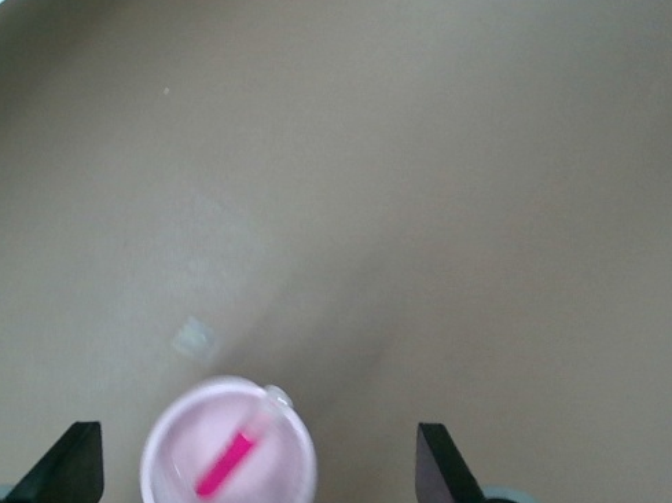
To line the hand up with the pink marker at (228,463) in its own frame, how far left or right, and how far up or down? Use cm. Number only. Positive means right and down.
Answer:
-3.1, 9.2
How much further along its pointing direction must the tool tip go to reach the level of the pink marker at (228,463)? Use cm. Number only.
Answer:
15.0
